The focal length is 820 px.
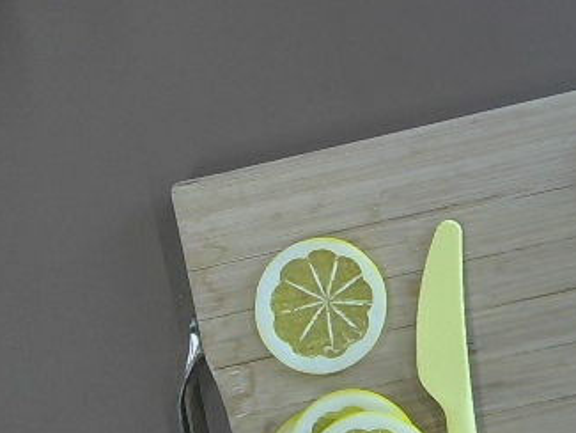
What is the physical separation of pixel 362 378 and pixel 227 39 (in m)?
0.17

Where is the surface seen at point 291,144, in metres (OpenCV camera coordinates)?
(0.002, -0.034, 0.387)

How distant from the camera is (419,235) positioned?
364 millimetres

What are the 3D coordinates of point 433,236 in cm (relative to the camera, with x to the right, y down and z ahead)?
(6.4, 0.9, 36.3)

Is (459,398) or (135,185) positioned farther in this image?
(135,185)

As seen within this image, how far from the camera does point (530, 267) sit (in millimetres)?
358

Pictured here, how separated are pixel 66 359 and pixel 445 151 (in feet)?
0.65

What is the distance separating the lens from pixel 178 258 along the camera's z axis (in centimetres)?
39.1

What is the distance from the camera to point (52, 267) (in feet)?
1.31

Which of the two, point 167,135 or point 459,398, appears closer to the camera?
point 459,398

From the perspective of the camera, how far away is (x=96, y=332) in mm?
395

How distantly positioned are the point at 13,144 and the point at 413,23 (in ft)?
0.65

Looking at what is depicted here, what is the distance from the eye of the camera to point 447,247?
1.182ft

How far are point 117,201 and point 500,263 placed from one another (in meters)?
0.18

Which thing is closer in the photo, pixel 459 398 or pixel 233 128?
pixel 459 398

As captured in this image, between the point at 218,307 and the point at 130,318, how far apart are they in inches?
1.81

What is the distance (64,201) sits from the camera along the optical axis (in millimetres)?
399

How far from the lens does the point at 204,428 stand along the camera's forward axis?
1.263ft

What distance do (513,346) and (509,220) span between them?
55 millimetres

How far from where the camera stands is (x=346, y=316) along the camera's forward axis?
363 mm

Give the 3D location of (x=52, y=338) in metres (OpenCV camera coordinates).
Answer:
(-0.107, 0.055, 0.397)
